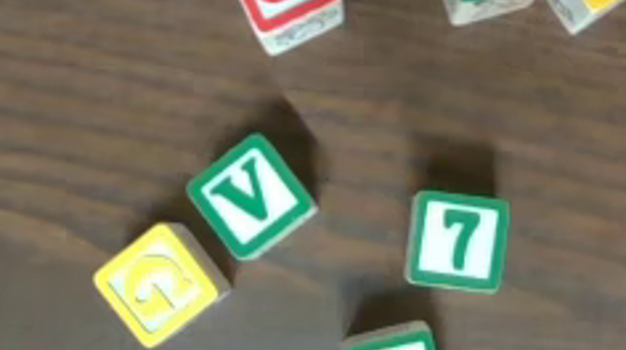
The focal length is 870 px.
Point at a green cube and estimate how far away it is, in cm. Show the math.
Position in the image: (460, 224)
Edges: (409, 236), (506, 247)
Apparent size = sqrt((506 - 409)**2 + (247 - 236)**2) = 98 px
Actual size ~ 3.1 cm
Distance = focal length * actual size / apparent size = 870 * 3.1 / 98 = 27.5 cm
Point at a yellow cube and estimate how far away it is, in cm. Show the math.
Position in the image: (160, 285)
Edges: (120, 314), (202, 251)
Apparent size = sqrt((202 - 120)**2 + (314 - 251)**2) = 103 px
Actual size ~ 3.3 cm
Distance = focal length * actual size / apparent size = 870 * 3.3 / 103 = 27.9 cm
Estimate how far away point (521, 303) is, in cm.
30.8
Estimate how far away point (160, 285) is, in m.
0.277
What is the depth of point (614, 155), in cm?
30.5
